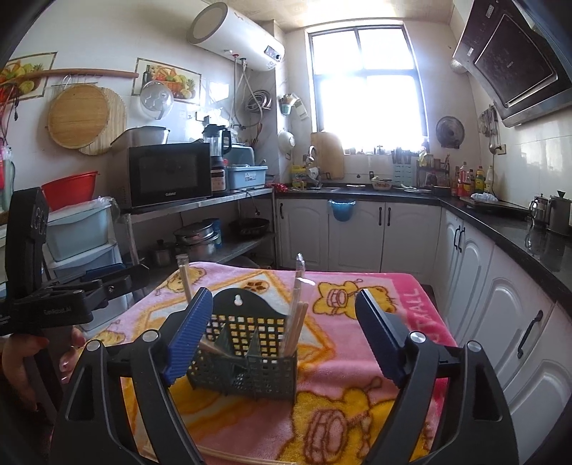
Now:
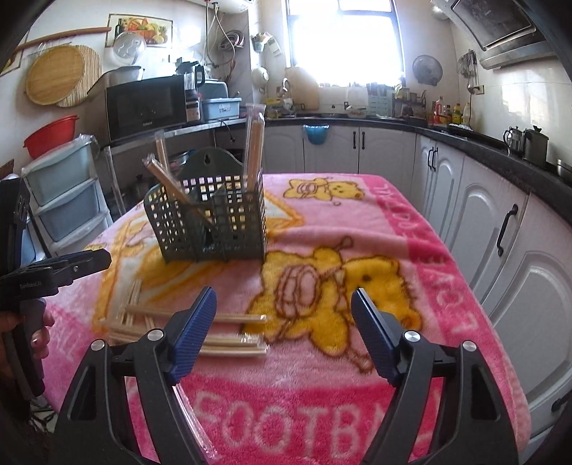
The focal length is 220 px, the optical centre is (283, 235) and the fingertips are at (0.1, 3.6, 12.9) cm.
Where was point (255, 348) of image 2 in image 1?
out of view
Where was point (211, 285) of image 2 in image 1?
[242, 426]
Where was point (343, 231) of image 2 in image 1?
[374, 369]
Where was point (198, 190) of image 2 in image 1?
[228, 328]
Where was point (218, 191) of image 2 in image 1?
[252, 348]
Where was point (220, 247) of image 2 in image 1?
[251, 389]
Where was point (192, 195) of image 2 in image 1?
[222, 336]
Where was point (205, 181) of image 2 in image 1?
[236, 320]
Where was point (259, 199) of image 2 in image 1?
[295, 359]
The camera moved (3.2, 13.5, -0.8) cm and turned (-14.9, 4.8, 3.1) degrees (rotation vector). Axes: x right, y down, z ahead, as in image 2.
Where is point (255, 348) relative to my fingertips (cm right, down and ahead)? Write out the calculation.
Match in image 1: out of view, so can't triangulate
Depth ≈ 19.2 cm
Right of the camera ≈ -2.7 cm
Down from the camera ≈ 10.9 cm
From the fingertips = (right, down, depth) - fingertips = (-2.7, 10.9, 19.2) - (0.1, 3.6, 12.9) = (-2.8, 7.3, 6.3) cm
Is that point where the fingertips would close? no
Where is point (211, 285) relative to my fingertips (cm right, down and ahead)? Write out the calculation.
Match in image 1: (242, 426)
Lens distortion: too large to triangulate
Depth ≈ 27.7 cm
Right of the camera ≈ -9.7 cm
Down from the camera ≈ 6.7 cm
From the fingertips = (right, down, depth) - fingertips = (-9.7, 6.7, 27.7) - (0.1, 3.6, 12.9) = (-9.8, 3.1, 14.8) cm
Is that point where the fingertips would close? no
